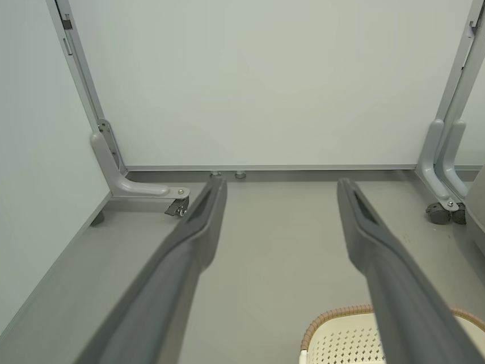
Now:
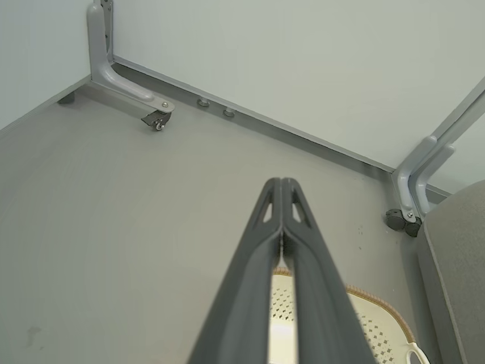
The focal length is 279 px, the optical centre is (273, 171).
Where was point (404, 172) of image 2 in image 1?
[426, 164]
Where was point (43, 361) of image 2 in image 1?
out of view
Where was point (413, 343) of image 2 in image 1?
out of view
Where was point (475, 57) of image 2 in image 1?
[440, 35]
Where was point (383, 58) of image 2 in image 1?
[355, 73]
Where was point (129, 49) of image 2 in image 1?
[136, 154]
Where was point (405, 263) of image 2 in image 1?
[466, 254]
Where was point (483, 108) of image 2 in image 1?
[472, 74]
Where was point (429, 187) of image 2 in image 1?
[458, 168]
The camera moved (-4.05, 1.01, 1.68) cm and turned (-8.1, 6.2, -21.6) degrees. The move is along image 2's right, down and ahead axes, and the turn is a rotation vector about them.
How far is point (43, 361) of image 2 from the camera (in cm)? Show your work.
Same point in image 1: out of view, so can't triangulate
Depth ~ 37.9 cm
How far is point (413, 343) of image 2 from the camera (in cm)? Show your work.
Same point in image 1: out of view, so can't triangulate
Depth ~ 42.4 cm
